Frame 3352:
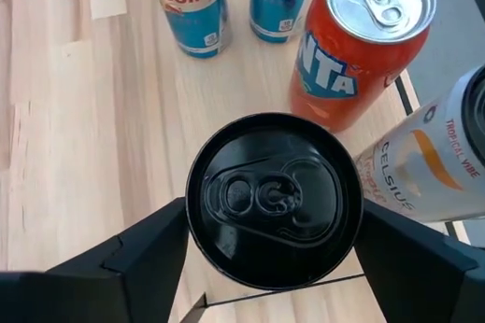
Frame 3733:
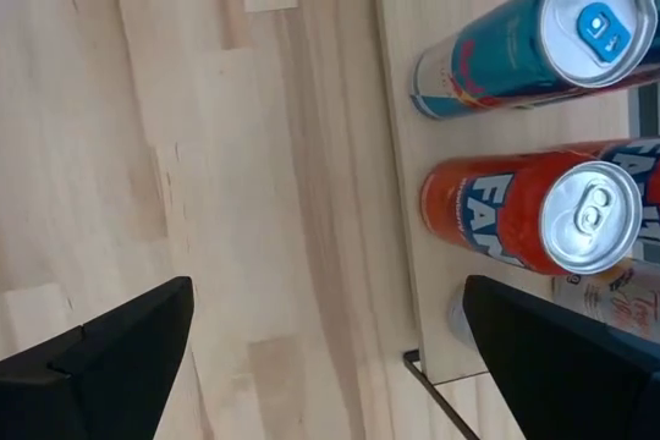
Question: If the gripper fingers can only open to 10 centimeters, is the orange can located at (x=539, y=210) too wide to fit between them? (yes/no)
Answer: No.

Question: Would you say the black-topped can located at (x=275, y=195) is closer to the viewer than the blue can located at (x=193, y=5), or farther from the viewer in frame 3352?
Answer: Closer.

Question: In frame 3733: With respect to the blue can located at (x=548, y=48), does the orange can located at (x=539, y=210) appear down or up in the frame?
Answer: Down.

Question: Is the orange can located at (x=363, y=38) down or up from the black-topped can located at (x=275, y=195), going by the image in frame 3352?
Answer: Up.

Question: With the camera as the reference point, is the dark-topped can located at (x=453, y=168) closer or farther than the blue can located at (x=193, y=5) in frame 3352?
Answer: Closer.

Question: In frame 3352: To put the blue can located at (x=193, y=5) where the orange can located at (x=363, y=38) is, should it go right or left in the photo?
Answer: Right.

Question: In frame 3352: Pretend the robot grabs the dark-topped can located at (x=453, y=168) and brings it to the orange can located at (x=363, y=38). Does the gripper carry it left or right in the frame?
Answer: Left.

